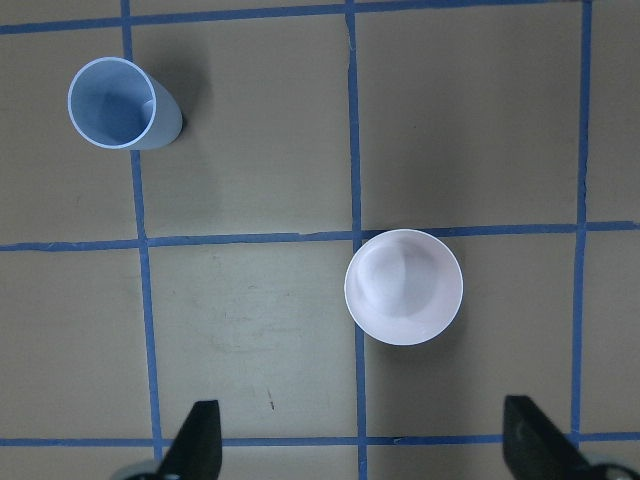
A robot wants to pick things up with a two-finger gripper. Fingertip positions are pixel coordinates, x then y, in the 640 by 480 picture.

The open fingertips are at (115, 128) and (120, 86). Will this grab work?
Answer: No

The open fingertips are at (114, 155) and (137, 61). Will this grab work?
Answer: Yes

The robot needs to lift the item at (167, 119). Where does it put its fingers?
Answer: [[110, 154], [139, 61]]

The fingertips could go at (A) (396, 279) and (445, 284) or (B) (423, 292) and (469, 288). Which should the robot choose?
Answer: B

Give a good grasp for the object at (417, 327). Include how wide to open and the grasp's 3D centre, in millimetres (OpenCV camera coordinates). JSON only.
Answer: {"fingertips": [[407, 269], [476, 274]], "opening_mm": 72, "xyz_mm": [127, 32, 494]}

